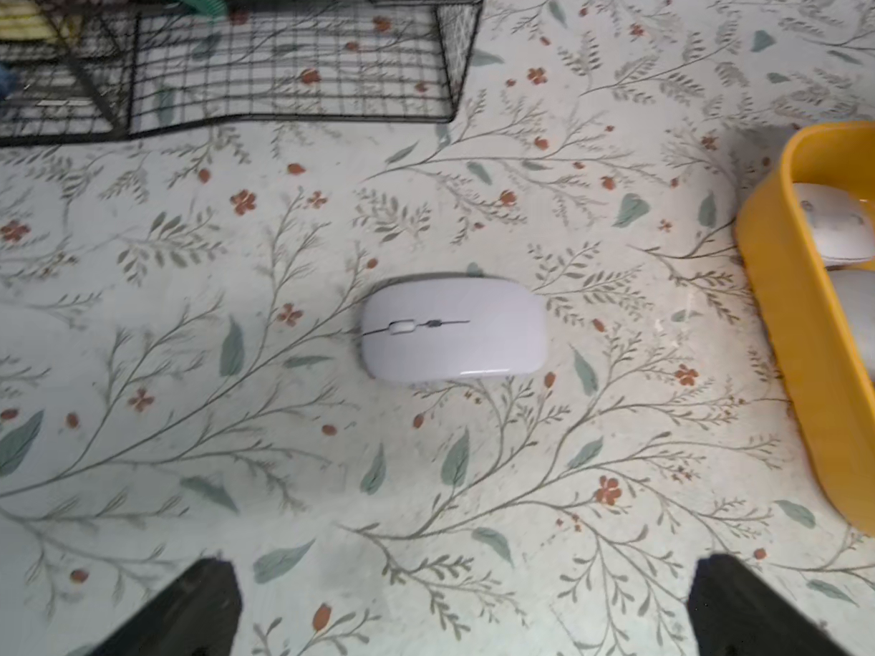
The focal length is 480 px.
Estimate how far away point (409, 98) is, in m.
0.344
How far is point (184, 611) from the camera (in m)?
0.080
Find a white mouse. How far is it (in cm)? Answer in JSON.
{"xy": [447, 326], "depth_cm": 27.0}
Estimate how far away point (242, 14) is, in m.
0.360
